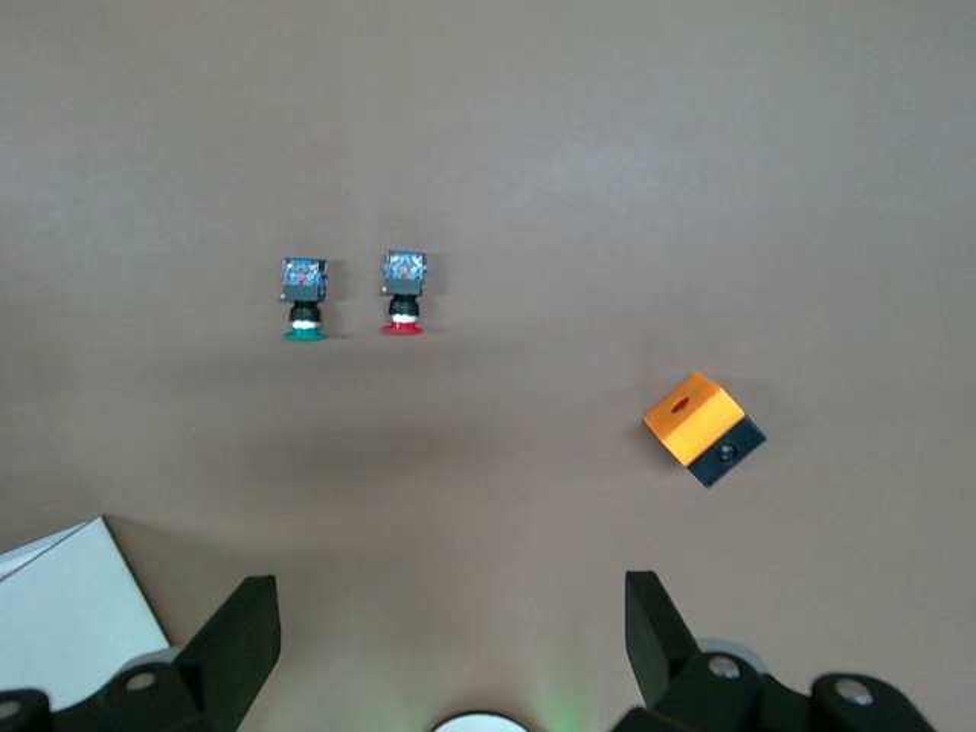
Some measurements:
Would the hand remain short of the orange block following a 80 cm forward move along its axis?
no
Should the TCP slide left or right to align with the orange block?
Should be right.
